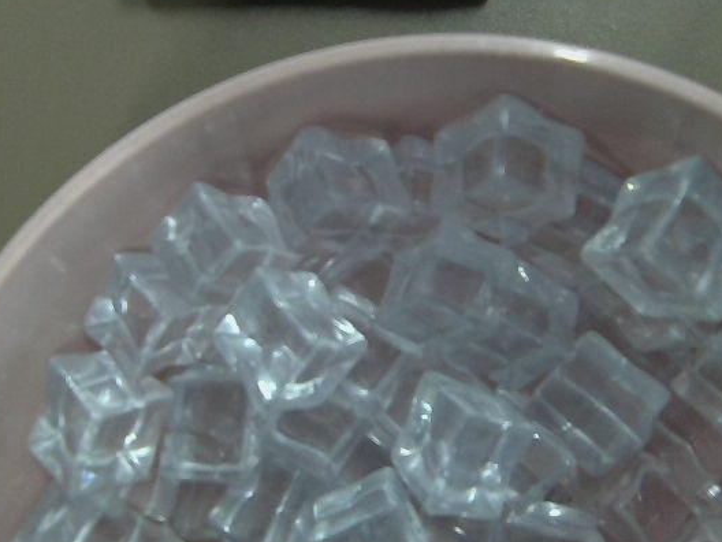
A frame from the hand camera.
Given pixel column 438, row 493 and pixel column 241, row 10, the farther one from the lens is pixel column 241, row 10.
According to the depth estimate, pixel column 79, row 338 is 140mm from the camera.
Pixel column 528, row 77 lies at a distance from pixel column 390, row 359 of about 72mm.
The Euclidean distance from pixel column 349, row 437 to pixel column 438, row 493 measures 24mm.
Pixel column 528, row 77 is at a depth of 114mm.
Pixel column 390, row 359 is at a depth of 153mm.
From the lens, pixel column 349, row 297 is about 149mm away.
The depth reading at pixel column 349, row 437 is 154mm.
